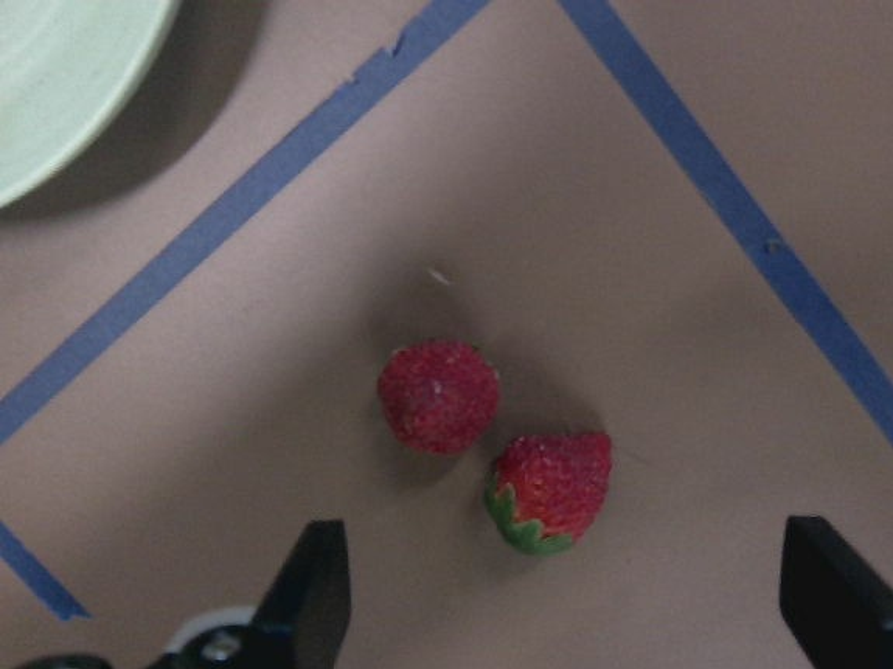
What's the z-distance of the strawberry @ (547, 489) from the camera? I need it in m. Just the number.
0.183

What's the z-distance of the plate @ (78, 58) from the camera? I need it in m. Just the number.
0.179

Planning a pinch grasp on the strawberry @ (547, 489): how wide is it? I need it in m. Just the number.
0.031

